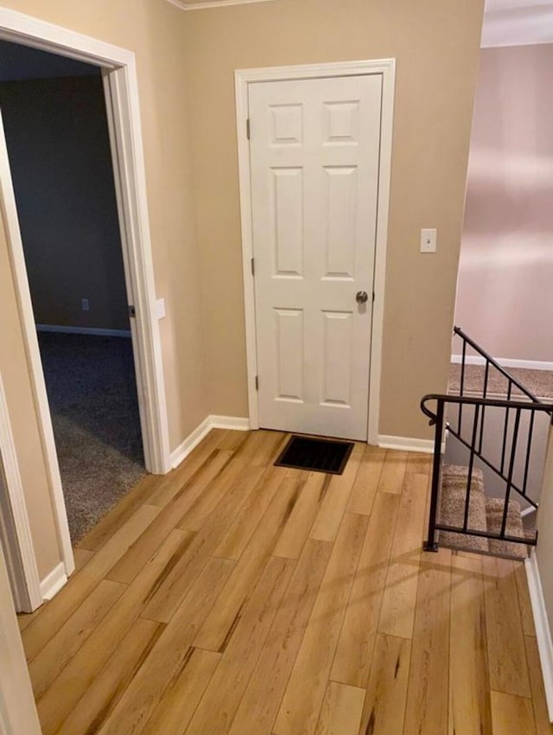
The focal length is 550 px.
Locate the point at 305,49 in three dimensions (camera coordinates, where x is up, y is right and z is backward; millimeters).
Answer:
(1617, 147, -2787)

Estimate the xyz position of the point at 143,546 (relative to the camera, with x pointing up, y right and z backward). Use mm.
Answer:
(-802, -600, -2459)

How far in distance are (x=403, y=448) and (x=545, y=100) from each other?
2948 millimetres

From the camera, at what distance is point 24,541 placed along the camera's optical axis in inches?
78.7

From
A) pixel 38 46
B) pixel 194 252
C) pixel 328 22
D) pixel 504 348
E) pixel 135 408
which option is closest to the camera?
pixel 38 46

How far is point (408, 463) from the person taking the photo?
3127mm

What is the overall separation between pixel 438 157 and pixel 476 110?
1.99 m

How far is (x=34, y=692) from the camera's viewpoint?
5.74ft

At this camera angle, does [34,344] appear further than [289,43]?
No

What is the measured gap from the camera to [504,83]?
4.20 metres

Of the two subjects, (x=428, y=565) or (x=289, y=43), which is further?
(x=289, y=43)

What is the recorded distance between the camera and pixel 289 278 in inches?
126

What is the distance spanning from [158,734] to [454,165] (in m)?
2.70

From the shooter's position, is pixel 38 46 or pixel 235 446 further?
pixel 235 446

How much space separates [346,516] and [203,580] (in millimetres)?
770

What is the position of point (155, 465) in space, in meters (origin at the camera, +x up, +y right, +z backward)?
(-0.54, -0.67, -3.04)

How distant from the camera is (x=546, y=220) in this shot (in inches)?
173

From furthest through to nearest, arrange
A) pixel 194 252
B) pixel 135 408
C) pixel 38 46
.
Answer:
pixel 135 408, pixel 194 252, pixel 38 46

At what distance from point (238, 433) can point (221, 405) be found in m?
0.22

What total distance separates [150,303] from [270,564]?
1.37 m

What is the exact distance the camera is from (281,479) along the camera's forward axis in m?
2.98

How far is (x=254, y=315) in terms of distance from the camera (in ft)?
10.9

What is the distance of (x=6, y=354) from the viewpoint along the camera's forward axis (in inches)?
73.8
